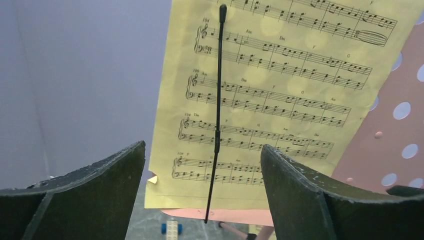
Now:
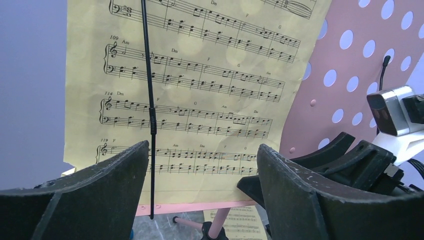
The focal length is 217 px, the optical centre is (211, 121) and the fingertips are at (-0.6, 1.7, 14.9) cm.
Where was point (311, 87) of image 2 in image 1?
[378, 119]
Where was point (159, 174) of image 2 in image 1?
[222, 184]
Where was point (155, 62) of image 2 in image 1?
[227, 89]
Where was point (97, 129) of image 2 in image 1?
[176, 144]
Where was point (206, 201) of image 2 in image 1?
[260, 208]
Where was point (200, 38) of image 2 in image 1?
[267, 69]
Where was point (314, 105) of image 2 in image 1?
[380, 138]
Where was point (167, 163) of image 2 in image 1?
[229, 175]
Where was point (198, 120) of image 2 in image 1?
[260, 140]
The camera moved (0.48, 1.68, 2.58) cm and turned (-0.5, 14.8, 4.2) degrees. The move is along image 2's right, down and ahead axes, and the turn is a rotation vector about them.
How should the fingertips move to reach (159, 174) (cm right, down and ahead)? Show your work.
In image 1: (222, 184)
Lens distortion: small
Without the rotation = (222, 184) rotated by (0.5, -14.8, -4.2) degrees = (170, 184)
Parallax in x = 170 - 159 = 11 px
Pixels from centre = 170 - 211 = -41 px
Depth = (focal length * move right - pixels from centre * move ahead) / parallax = (217 * 0.48 - (-41) * 2.58) / 11 = (104.16 - (-105.78)) / 11 = 209.94 / 11 = 19.1 cm
Right of the camera = (x - centre x) * depth / focal length = (159 - 211) * 19.1 / 217 = -4.6 cm
Down from the camera = (y - centre y) * depth / focal length = (174 - 121) * 19.1 / 217 = 4.7 cm
From the fingertips = (right, down, depth) - fingertips = (-4.6, 4.7, 19.1) - (-0.6, 1.7, 14.9) = (-4.0, 3.0, 4.2) cm
Is that point where the fingertips would close? no
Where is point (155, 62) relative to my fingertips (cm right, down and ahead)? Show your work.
In image 1: (227, 89)
Lens distortion: small
Without the rotation = (227, 89) rotated by (0.5, -14.8, -4.2) degrees = (168, 88)
Parallax in y = 88 - 62 = 26 px
Pixels from centre = 88 - 121 = -33 px
Depth = (focal length * move down - pixels from centre * move ahead) / parallax = (217 * 1.68 - (-33) * 2.58) / 26 = (364.56 - (-85.14)) / 26 = 449.7 / 26 = 17.3 cm
Right of the camera = (x - centre x) * depth / focal length = (155 - 211) * 17.3 / 217 = -4.5 cm
Down from the camera = (y - centre y) * depth / focal length = (62 - 121) * 17.3 / 217 = -4.7 cm
From the fingertips = (right, down, depth) - fingertips = (-4.5, -4.7, 17.3) - (-0.6, 1.7, 14.9) = (-3.9, -6.4, 2.4) cm
Is that point where the fingertips would close? no
